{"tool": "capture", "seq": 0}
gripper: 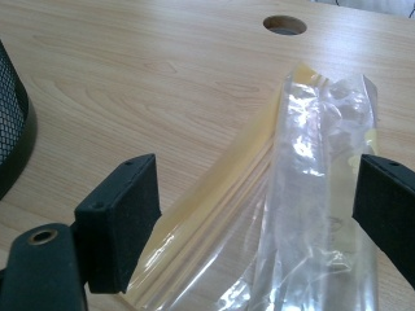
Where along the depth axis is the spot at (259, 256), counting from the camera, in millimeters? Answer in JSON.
{"result_mm": 138}

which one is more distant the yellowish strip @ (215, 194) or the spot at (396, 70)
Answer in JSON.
{"result": "spot at (396, 70)"}

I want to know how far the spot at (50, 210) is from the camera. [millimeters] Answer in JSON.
{"result_mm": 161}

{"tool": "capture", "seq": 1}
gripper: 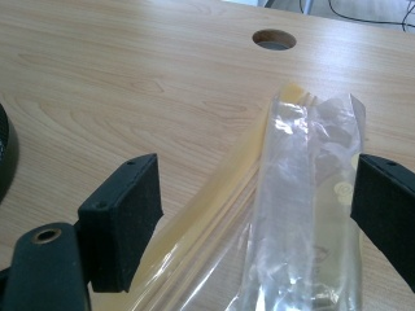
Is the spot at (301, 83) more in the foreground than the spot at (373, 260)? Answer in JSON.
{"result": false}

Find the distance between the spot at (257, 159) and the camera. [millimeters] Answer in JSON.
{"result_mm": 191}

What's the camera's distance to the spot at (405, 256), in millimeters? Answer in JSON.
{"result_mm": 70}

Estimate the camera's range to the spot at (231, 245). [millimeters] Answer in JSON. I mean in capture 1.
{"result_mm": 152}

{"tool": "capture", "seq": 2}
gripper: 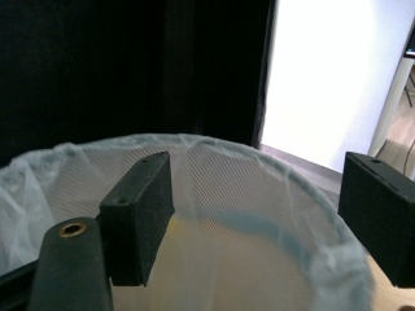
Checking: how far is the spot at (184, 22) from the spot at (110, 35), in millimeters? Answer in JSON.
{"result_mm": 412}

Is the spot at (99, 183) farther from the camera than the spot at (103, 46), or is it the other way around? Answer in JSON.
{"result": "spot at (103, 46)"}

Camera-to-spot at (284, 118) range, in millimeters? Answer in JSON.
{"result_mm": 2149}

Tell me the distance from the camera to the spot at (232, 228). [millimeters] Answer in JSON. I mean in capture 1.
{"result_mm": 158}

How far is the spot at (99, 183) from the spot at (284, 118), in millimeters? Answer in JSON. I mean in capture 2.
{"result_mm": 2029}

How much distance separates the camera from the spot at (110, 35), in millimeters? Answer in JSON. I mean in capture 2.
{"result_mm": 1363}

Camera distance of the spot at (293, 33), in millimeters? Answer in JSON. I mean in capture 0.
{"result_mm": 317}

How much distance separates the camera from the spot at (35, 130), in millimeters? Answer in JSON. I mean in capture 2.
{"result_mm": 1249}

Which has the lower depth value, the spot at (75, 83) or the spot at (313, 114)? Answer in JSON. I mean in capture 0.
{"result": "spot at (313, 114)"}

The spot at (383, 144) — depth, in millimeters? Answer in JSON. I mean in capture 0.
{"result_mm": 190}

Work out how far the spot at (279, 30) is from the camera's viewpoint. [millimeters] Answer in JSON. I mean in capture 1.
{"result_mm": 325}

